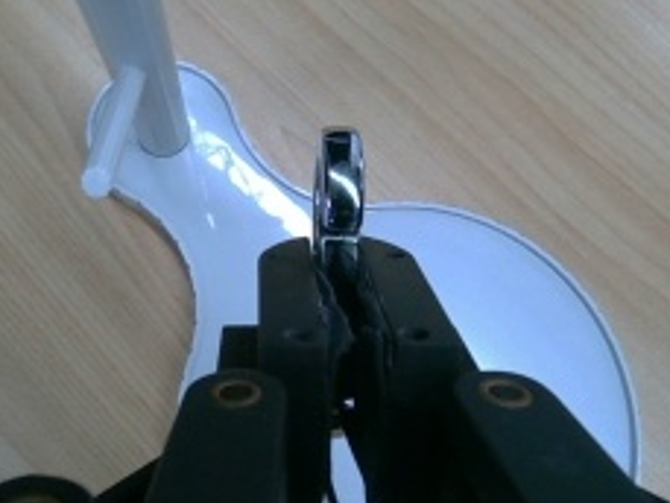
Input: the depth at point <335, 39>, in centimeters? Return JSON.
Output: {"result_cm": 27.1}
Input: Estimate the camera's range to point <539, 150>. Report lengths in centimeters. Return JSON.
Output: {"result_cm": 27.3}
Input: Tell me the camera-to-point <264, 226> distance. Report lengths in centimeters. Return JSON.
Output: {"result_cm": 24.2}
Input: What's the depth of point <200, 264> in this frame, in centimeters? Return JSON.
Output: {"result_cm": 23.6}
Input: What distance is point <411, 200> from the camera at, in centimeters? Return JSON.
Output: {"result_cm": 26.3}
